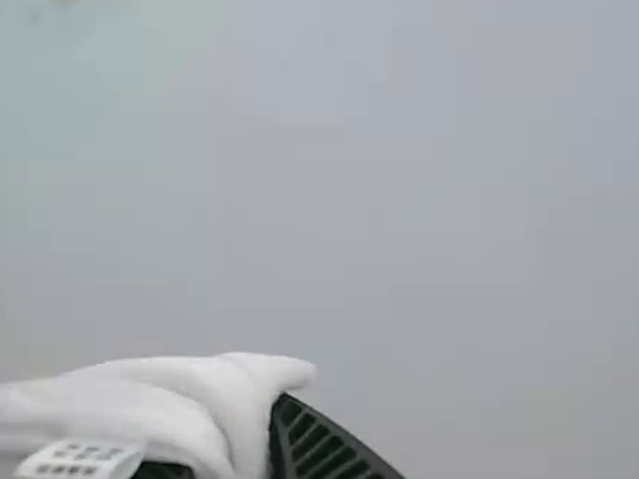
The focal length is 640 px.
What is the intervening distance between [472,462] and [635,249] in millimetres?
150

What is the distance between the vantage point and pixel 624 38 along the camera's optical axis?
38.0 centimetres

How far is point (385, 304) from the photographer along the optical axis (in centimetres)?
39.9

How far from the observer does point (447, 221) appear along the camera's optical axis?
395mm

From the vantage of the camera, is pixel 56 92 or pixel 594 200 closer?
pixel 594 200

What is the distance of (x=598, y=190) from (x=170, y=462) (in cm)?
33.1

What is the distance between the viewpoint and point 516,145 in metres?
0.389

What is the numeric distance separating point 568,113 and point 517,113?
1.07 inches

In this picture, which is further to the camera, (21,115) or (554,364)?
(21,115)

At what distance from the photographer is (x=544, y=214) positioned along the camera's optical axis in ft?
1.247

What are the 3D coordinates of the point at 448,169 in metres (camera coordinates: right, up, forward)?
(0.078, 0.043, 0.399)

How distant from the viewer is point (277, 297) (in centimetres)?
41.8

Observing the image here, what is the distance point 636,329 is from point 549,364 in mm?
48

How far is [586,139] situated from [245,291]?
0.225m

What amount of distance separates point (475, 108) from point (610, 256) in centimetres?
11.5

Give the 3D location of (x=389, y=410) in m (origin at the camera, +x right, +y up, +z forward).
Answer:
(0.043, -0.105, 0.389)

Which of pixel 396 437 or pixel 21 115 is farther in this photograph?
pixel 21 115

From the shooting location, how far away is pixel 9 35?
0.494 m

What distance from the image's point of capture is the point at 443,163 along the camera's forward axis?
1.314 feet

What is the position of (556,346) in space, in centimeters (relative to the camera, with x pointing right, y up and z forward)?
(13.3, -6.1, 37.0)

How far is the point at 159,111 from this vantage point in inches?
18.12
